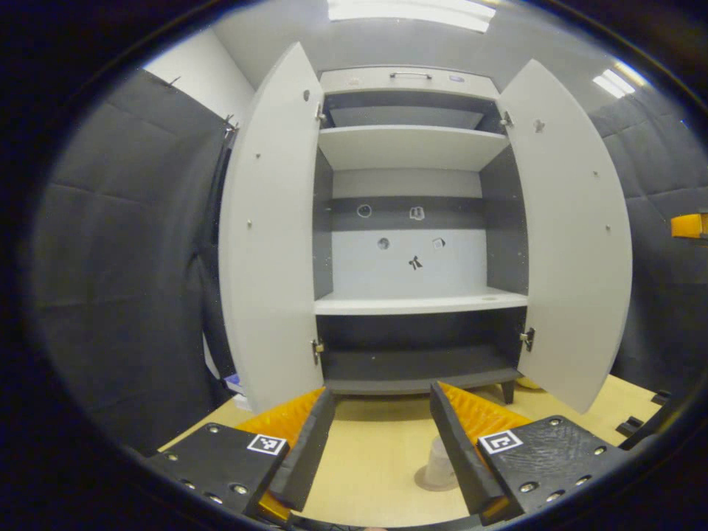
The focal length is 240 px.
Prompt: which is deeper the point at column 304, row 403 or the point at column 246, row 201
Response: The point at column 246, row 201.

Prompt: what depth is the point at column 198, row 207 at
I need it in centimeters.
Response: 96.2 centimetres.

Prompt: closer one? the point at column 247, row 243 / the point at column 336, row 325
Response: The point at column 247, row 243.

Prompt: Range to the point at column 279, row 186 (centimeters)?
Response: 34.2 centimetres.

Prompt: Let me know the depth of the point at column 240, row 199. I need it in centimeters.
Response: 24.7 centimetres.

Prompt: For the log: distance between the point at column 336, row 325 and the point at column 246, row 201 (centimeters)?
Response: 51.7 centimetres.

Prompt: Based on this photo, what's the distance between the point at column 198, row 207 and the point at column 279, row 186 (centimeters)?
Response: 92.6 centimetres.

